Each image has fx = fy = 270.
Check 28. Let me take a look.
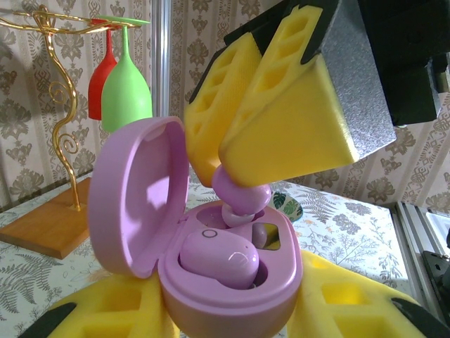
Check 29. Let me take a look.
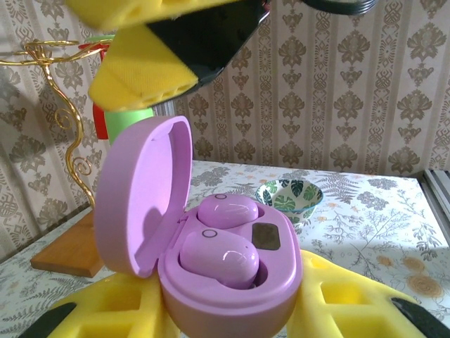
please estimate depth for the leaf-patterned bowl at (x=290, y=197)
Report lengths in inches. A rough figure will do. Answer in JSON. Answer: {"answer_in": 22}
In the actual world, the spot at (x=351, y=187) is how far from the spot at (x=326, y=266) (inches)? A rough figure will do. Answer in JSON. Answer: {"answer_in": 24}
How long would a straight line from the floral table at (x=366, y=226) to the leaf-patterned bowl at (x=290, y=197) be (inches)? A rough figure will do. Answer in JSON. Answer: {"answer_in": 6}
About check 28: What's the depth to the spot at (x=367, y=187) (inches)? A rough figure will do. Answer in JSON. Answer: {"answer_in": 29}
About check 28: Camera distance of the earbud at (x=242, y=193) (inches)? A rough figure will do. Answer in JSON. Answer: {"answer_in": 3}
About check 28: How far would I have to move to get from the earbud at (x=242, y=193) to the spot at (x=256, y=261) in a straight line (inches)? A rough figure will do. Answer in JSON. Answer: {"answer_in": 1}
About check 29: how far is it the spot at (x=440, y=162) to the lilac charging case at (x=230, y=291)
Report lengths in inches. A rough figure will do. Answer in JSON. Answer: {"answer_in": 31}
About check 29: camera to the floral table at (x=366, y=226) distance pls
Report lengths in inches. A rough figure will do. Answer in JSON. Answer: {"answer_in": 19}
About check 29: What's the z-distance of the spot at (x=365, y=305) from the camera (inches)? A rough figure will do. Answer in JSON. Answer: {"answer_in": 2}
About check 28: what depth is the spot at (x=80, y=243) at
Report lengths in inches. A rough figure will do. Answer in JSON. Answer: {"answer_in": 18}
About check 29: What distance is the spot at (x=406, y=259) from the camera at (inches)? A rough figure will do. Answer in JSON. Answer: {"answer_in": 16}
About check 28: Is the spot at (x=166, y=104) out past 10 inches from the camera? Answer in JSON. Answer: {"answer": true}
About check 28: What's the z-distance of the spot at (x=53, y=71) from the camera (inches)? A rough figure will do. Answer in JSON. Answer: {"answer_in": 22}
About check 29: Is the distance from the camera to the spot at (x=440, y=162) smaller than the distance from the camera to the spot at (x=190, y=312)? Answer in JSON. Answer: {"answer": false}
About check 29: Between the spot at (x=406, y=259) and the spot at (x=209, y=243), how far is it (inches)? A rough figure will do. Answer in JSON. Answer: {"answer_in": 18}
